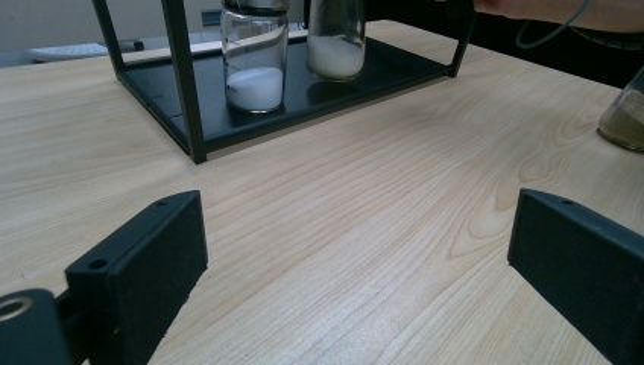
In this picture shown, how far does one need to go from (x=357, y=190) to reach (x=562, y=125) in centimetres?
32.4

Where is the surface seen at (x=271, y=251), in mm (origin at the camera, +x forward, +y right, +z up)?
(218, -34, -45)

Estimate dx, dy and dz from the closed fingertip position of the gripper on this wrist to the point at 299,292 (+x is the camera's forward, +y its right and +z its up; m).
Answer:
(0.082, -0.023, -0.057)

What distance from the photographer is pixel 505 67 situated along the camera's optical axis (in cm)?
60.7

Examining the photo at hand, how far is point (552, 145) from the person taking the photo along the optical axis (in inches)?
14.73

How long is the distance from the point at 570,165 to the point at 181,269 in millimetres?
396

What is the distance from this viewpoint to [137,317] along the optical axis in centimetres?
6.4

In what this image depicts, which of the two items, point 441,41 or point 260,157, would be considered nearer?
point 260,157

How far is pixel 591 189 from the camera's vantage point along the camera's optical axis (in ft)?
1.019

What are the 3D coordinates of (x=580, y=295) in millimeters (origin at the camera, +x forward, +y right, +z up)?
(74, 59, -26)

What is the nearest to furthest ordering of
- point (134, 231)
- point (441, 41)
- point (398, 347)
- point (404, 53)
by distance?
point (134, 231), point (398, 347), point (404, 53), point (441, 41)

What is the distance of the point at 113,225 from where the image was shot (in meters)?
0.223

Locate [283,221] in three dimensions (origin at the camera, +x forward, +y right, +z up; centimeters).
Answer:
(24.2, -2.9, -2.8)

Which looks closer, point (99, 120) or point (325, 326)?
point (325, 326)

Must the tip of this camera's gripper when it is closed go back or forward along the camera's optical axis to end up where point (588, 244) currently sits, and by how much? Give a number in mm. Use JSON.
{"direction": "back", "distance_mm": 43}

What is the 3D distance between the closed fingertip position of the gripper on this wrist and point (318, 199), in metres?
0.151

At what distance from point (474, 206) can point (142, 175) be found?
10.86 inches

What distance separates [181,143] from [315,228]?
153 millimetres

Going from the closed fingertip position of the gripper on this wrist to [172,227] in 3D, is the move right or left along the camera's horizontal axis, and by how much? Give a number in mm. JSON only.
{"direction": "left", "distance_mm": 45}

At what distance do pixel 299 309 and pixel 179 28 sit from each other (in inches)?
7.75

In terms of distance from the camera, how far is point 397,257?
0.223 m

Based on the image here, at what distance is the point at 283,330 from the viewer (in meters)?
0.176

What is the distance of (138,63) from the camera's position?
41.3 cm

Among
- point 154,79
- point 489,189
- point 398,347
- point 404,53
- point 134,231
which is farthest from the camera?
point 404,53

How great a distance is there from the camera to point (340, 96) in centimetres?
39.7

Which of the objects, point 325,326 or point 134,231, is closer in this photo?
point 134,231
